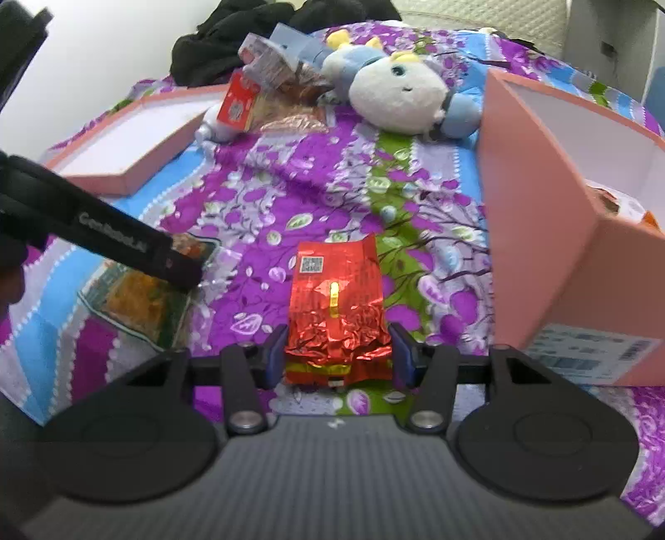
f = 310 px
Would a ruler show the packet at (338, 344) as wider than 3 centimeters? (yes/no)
yes
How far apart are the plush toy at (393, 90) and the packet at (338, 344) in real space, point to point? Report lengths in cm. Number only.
32.2
